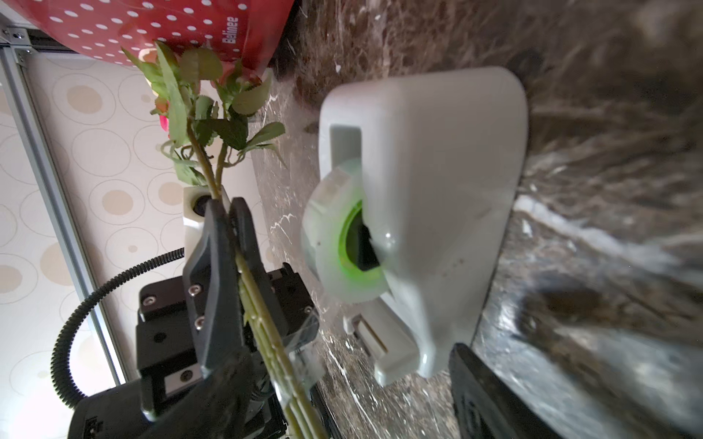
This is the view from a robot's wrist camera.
If the gripper were to line up with the grey tape dispenser at (438, 190), would it shift left or right? Tell me briefly.
Answer:
The grey tape dispenser at (438, 190)? right.
Tell me whether the grey tape dispenser at (438, 190) is above or below the gripper axis in the wrist view, and how far. Tell me briefly.
Answer:
A correction of 64 mm up.
